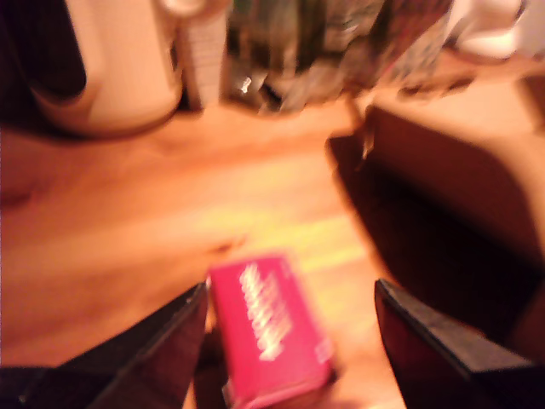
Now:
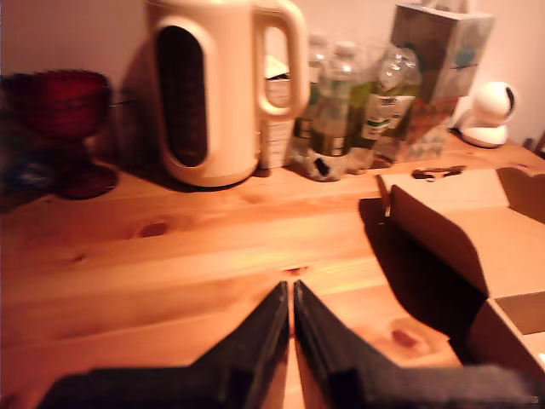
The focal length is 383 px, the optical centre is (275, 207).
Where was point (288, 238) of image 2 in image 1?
[219, 198]
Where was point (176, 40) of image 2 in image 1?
out of view
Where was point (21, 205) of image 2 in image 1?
out of view
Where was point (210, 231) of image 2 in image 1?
[98, 198]
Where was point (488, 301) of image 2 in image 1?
out of view
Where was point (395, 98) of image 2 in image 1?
out of view
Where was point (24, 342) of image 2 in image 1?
out of view
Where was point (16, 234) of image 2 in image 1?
out of view
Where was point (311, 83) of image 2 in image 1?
out of view
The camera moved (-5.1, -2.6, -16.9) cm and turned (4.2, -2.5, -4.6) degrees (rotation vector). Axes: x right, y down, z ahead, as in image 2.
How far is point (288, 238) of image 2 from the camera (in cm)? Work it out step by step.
Same point in image 1: (219, 198)
Lens distortion: small
With the camera's turn undone = (219, 198) rotated by (-4.2, 2.5, 4.6) degrees = (236, 222)
Disparity in x = 236 - 288 = -52 px
Pixels from centre = 236 - 275 = -39 px
Depth = (focal length * move right - pixels from centre * move ahead) / disparity = (383 * (-5.1) - (-39) * (-16.9)) / (-52) = (-1953.3 - 659.1) / (-52) = -2612.4 / (-52) = 50.2 cm
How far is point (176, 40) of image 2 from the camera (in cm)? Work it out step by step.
Same point in image 1: out of view, so can't triangulate
Estimated depth: about 43.1 cm
